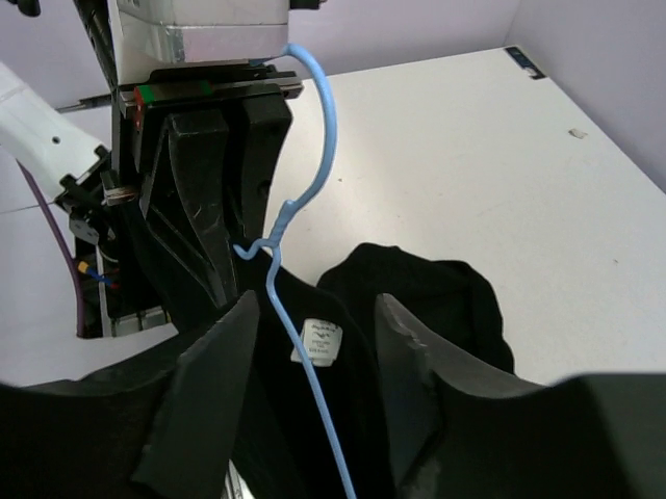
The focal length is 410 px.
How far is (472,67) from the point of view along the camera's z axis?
2.621ft

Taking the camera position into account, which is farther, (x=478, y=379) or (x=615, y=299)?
(x=615, y=299)

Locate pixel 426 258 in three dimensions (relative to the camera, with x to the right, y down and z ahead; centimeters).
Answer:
(12.6, 0.4, 55.4)

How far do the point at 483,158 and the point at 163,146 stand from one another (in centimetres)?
60.0

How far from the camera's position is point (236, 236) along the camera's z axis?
8.18 inches

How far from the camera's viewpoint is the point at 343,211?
0.59 meters

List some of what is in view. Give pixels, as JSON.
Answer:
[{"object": "hanger", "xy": [273, 272]}]

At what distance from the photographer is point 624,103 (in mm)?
681

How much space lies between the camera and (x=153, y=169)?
18.4cm

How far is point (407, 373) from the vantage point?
91 mm

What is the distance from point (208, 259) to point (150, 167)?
5.5 cm

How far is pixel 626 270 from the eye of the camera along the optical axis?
562 mm

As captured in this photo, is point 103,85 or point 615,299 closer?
point 615,299

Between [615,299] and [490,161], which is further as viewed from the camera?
[490,161]

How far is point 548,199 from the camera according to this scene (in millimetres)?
625

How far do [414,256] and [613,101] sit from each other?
20.04 inches

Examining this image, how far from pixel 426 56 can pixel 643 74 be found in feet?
1.25

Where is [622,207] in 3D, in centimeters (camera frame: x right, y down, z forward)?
(44.9, -7.5, 62.4)
